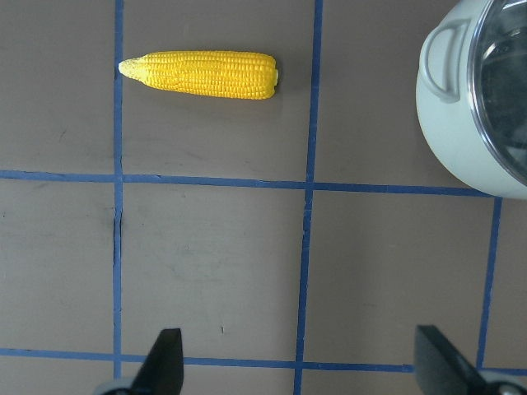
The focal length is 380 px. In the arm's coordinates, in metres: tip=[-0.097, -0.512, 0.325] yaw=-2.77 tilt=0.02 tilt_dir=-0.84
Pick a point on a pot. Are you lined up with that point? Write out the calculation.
Pot: at (471, 90)
Where the gripper would land: (277, 221)
Error right in the image ≈ 0.166 m
Error up in the image ≈ 0.135 m
Image right, in the arm's axes = (cos(yaw), sin(yaw)) = (cos(-2.77), sin(-2.77)) = (-0.932, -0.363)
Image up, in the arm's axes = (-sin(yaw), cos(yaw)) = (0.363, -0.932)
Move = error right × image right + error up × image up = 0.166 × (-0.932, -0.363) + 0.135 × (0.363, -0.932) = (-0.106, -0.186) m
Goal = tip + move = (-0.097, -0.512) + (-0.106, -0.186) = (-0.203, -0.698) m
Length of the move = √((-0.106)² + (-0.186)²) = 0.214 m
Lined up (within 0.02 m)? 0.214 ≥ 0.02, so no
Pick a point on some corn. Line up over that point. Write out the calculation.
Corn: at (209, 73)
Where the gripper would land: (277, 221)
Error right in the image ≈ -0.075 m
Error up in the image ≈ 0.172 m
Image right, in the arm's axes = (cos(yaw), sin(yaw)) = (cos(-2.77), sin(-2.77)) = (-0.932, -0.363)
Image up, in the arm's axes = (-sin(yaw), cos(yaw)) = (0.363, -0.932)
Move = error right × image right + error up × image up = -0.075 × (-0.932, -0.363) + 0.172 × (0.363, -0.932) = (0.132, -0.133) m
Goal = tip + move = (-0.097, -0.512) + (0.132, -0.133) = (0.035, -0.645) m
Length of the move = √(0.132² + (-0.133)²) = 0.187 m
Already lined up (within 0.02 m)? 0.187 ≥ 0.02, so no
